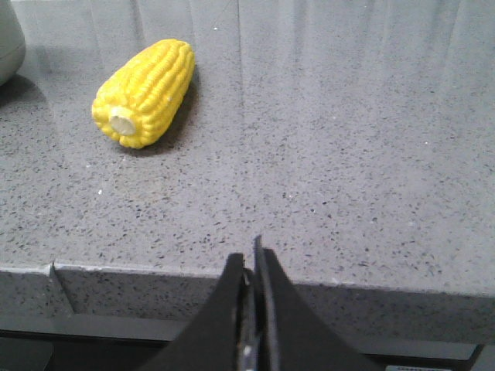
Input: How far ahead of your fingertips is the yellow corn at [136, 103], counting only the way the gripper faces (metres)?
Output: 0.149 metres.
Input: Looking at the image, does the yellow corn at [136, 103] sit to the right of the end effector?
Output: Nope.
